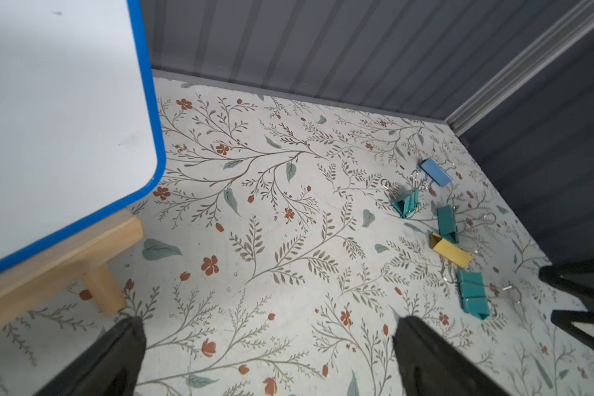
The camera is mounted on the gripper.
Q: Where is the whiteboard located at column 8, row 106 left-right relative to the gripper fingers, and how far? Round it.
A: 0.10 metres left
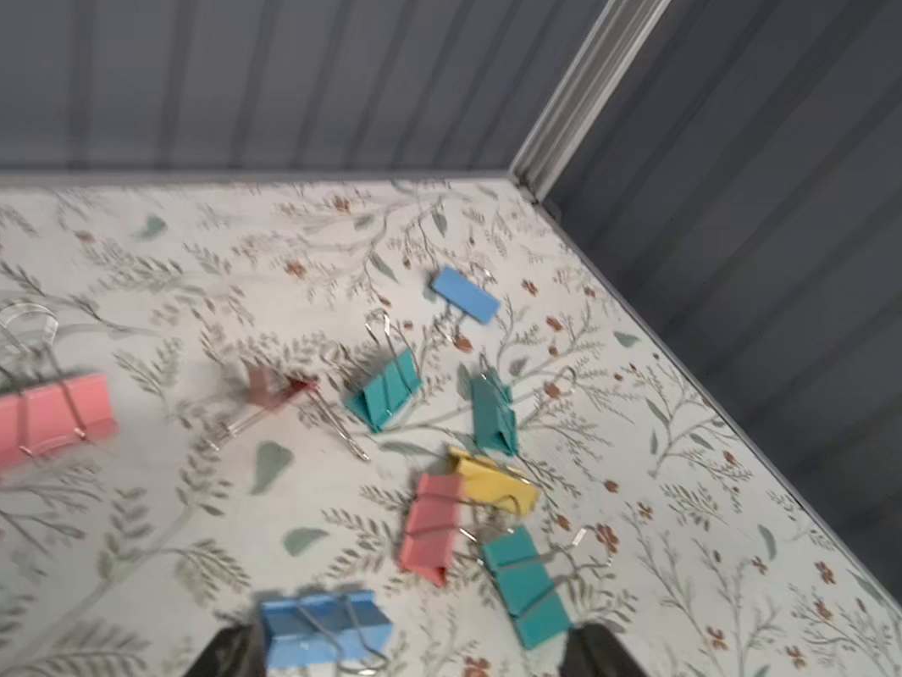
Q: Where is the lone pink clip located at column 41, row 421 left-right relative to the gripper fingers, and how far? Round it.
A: 0.15 metres left
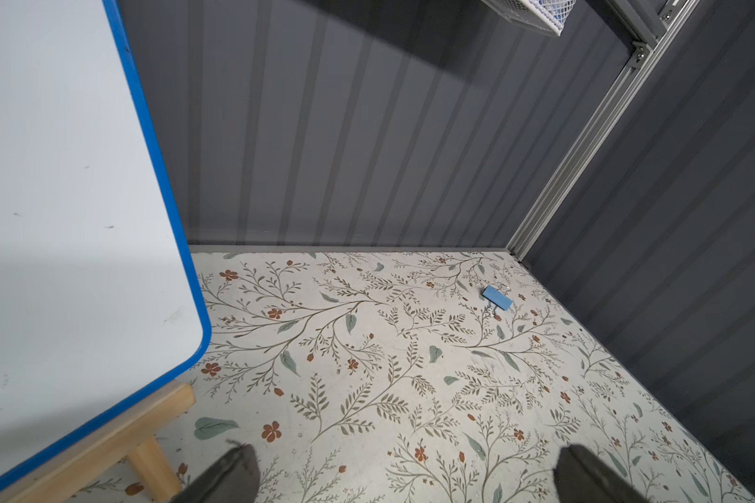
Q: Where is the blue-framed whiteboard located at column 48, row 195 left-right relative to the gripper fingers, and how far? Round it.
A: 0.15 metres left
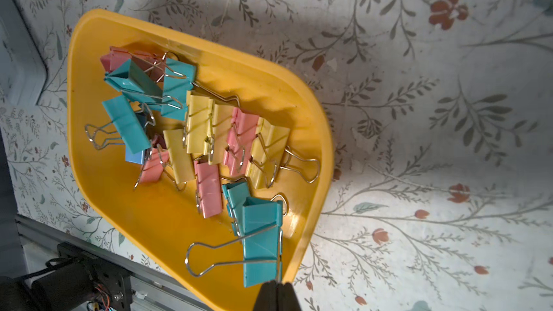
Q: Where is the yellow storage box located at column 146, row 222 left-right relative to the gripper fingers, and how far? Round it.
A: 0.13 metres left
